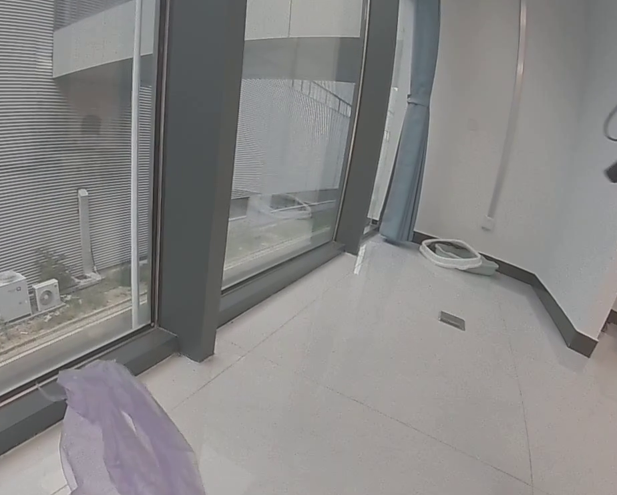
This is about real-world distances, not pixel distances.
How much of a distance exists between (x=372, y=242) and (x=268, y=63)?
1707 mm

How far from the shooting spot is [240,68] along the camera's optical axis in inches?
26.92

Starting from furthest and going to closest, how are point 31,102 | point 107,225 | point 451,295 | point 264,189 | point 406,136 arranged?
point 406,136 > point 451,295 > point 264,189 > point 107,225 > point 31,102

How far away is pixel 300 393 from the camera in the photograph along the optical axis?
2.568ft

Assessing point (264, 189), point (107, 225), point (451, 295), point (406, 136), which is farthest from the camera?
point (406, 136)

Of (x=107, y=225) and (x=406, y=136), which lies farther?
(x=406, y=136)

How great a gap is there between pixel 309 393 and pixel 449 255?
6.532ft

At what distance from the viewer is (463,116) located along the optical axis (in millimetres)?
2694

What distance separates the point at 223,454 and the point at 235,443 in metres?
0.039

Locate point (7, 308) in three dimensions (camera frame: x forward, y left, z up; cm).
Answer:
(44.9, 51.8, -8.3)

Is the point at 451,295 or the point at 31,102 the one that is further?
the point at 451,295

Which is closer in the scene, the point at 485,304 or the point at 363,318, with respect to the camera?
the point at 363,318

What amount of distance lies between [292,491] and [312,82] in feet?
4.559

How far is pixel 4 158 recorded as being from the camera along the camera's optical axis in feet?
1.373

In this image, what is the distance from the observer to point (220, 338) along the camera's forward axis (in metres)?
0.933

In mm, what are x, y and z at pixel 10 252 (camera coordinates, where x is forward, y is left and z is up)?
(448, 491, 20)

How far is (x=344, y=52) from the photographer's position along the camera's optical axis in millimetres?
1669

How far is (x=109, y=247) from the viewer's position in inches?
26.00

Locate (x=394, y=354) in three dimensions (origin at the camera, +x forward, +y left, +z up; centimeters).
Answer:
(108.9, -28.2, -31.9)

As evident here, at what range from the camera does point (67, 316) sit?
576mm

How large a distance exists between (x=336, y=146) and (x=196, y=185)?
48.46 inches

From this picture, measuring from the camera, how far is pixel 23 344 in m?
0.484

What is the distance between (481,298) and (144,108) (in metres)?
1.872
